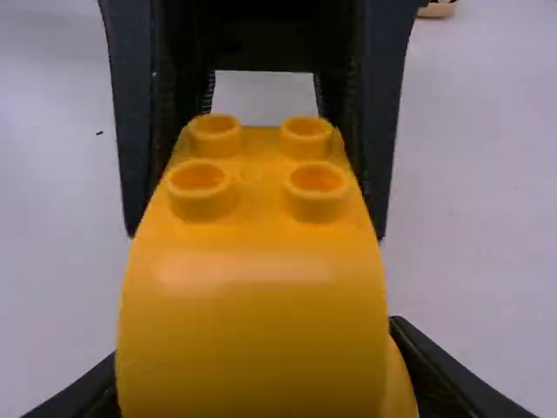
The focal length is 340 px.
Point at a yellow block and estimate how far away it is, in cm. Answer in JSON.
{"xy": [254, 309], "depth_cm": 4.1}
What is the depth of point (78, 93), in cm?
20.7
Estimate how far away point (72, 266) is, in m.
0.12
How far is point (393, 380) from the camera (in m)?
0.07
